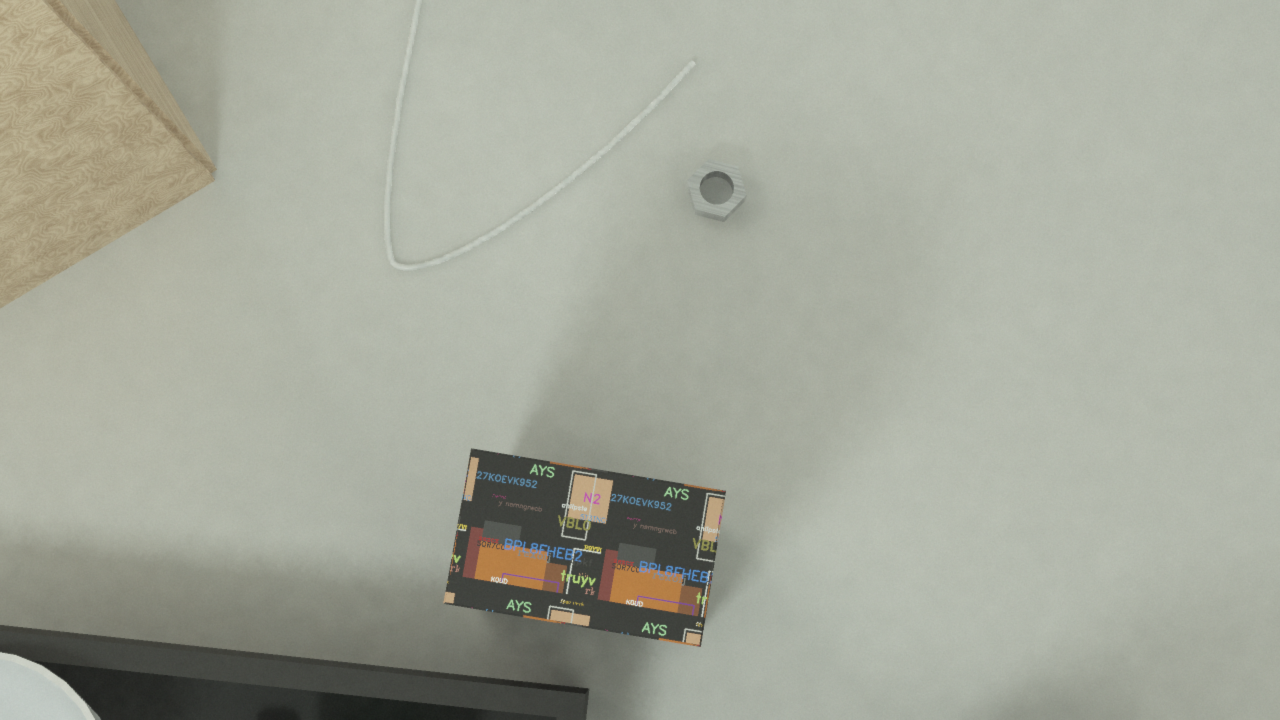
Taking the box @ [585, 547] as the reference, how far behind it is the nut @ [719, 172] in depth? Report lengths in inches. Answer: 7.4 inches
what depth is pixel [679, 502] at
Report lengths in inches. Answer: 31.7 inches
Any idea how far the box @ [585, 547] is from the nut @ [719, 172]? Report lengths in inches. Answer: 10.1 inches
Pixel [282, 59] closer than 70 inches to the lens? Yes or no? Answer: yes
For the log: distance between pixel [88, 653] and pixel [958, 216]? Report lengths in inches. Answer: 18.0 inches
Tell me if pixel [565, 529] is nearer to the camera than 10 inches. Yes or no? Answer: no
